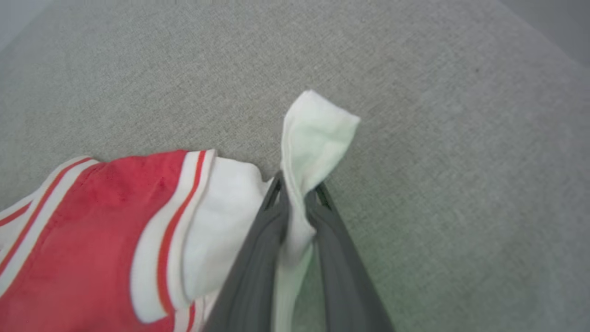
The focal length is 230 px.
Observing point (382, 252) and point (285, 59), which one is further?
point (285, 59)

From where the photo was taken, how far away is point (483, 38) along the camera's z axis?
128 millimetres

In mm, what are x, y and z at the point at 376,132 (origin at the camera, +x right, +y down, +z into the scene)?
(45, -17, 122)

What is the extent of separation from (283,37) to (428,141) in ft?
0.360

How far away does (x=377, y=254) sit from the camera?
0.109 m

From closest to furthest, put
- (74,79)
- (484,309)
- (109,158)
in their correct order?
(484,309)
(109,158)
(74,79)

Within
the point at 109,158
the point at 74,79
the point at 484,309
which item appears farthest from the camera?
the point at 74,79

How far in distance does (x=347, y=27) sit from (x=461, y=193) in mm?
117

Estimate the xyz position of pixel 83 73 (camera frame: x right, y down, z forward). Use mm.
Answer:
(-165, -71, 169)

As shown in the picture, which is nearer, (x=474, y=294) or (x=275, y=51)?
(x=474, y=294)

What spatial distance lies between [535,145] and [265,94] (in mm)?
150

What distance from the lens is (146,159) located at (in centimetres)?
13.5

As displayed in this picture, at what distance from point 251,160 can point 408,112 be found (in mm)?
90

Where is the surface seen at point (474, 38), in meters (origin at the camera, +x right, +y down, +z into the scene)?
(0.107, -0.074, 0.128)

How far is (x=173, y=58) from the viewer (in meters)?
0.156

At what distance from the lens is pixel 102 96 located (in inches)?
6.19

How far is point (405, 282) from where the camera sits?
105 mm

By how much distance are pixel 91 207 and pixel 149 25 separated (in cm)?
14.0

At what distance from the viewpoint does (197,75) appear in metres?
0.148

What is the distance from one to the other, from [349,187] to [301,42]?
3.82 inches

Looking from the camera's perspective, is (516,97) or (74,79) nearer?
(516,97)

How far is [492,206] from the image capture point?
10.8 centimetres

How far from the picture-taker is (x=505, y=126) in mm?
115
